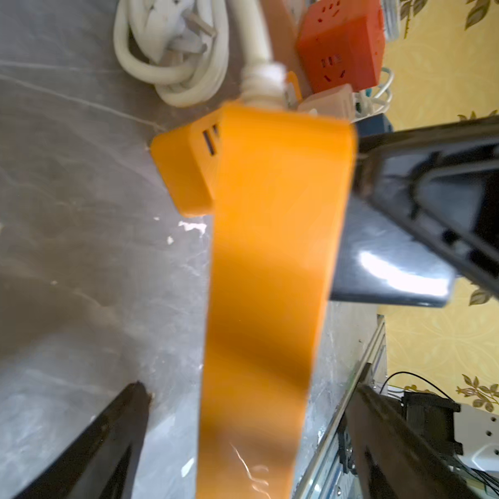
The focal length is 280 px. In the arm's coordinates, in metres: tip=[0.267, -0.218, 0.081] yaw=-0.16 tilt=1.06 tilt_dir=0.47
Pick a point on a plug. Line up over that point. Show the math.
Plug: at (173, 32)
Where the gripper would land: (119, 358)
Gap right in the image ~ -0.004 m
Gap up in the image ~ 0.137 m
Image right, in the arm's axes = (cos(yaw), sin(yaw)) = (cos(-0.16), sin(-0.16)) = (0.987, -0.159)
Image up, in the arm's axes = (-sin(yaw), cos(yaw)) = (0.159, 0.987)
Move = gap right * image right + gap up * image up = -0.004 * (0.987, -0.159) + 0.137 * (0.159, 0.987) = (0.018, 0.136) m
Target = tip + move = (0.267, -0.218) + (0.018, 0.136) = (0.285, -0.082) m
Distance to move = sqrt(0.018**2 + 0.136**2) = 0.137 m
Lined up already (within 0.02 m)? 0.137 >= 0.02, so no
